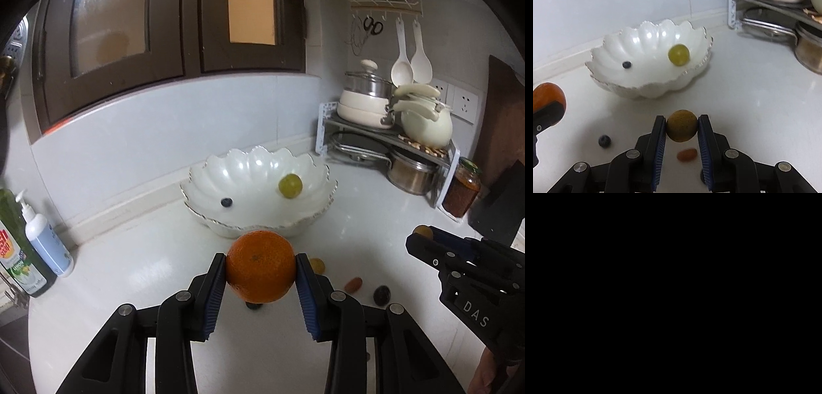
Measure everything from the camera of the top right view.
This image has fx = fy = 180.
Question: Tell me which of the small brownish-yellow fruit @ [682, 125] and the pot rack @ [788, 4] is more distant from the lens.
Answer: the pot rack

Question: Tell me which of the white scalloped bowl @ [610, 50] and the small orange-red fruit @ [687, 154] is more distant from the lens.
Answer: the white scalloped bowl

Question: Not the length, the width: how wide is the green grape @ [678, 55]? (in m)
Answer: 0.050 metres

Question: How far off is the small brownish-yellow fruit @ [682, 125] from the green grape @ [678, 55]? (in m)
Answer: 0.282 metres

Question: Give an estimate of the distance between the pot rack @ [788, 4] and the blueberry @ [627, 64]. (in m)
Answer: 0.429 metres

